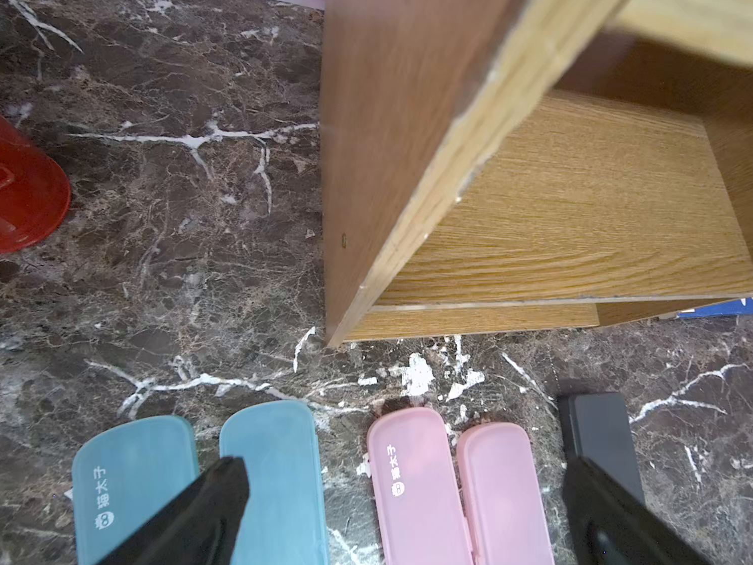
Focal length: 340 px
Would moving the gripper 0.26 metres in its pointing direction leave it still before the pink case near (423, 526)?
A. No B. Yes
A
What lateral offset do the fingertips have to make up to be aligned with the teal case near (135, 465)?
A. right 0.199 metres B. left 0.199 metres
B
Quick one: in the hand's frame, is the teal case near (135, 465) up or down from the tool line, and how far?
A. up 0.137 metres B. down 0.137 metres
B
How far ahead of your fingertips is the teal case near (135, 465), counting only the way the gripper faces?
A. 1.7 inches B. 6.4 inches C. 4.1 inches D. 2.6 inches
C
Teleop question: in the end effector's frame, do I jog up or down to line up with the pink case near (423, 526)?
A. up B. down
B
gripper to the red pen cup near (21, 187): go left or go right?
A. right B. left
B
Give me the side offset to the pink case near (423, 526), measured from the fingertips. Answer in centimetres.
right 1.6 centimetres
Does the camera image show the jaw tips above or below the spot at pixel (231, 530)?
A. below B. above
B
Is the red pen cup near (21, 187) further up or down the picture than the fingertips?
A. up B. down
A
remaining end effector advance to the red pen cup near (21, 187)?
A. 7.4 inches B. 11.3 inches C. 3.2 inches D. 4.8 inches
A
